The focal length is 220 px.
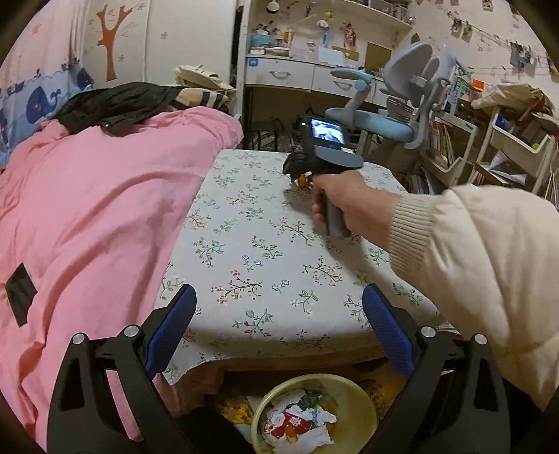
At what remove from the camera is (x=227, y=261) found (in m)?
0.276

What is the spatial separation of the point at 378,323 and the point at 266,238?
9.45 inches

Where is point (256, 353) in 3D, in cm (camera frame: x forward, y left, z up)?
(23.8, 2.7, -15.9)

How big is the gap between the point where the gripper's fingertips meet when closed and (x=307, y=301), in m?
0.127

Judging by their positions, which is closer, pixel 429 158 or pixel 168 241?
pixel 168 241

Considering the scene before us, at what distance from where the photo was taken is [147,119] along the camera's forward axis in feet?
1.859

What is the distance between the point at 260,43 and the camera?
1.091 meters

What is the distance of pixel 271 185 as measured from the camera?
44.7 cm

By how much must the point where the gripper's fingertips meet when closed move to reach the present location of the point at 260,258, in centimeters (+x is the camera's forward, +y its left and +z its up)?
(15.7, 2.4, -0.8)

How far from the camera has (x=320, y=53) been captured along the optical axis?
1304 mm

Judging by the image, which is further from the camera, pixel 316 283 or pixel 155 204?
pixel 155 204

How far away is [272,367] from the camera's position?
381 mm

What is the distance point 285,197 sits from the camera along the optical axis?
1.368 ft

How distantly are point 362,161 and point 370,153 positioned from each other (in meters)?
1.144

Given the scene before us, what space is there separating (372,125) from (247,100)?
3.079 feet

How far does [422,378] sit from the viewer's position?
4.4 centimetres

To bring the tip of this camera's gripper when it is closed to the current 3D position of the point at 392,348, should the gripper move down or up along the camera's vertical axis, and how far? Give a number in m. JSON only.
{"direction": "down", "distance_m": 0.019}

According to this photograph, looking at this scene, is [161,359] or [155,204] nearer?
[161,359]

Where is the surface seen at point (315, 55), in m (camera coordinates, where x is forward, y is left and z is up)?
(1.320, -0.305, 1.394)

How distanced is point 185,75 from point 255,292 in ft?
3.885

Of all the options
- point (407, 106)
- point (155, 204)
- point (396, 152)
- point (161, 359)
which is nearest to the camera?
point (161, 359)

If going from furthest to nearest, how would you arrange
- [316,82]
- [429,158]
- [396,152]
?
[316,82] > [396,152] > [429,158]

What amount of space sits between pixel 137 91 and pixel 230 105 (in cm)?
55.5

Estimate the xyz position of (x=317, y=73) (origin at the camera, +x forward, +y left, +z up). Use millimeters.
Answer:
(1081, -248, 959)

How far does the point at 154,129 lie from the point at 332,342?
0.719m

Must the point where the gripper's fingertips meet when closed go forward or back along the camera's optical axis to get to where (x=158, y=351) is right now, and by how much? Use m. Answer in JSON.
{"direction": "back", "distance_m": 0.064}

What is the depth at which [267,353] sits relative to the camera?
9.39 inches
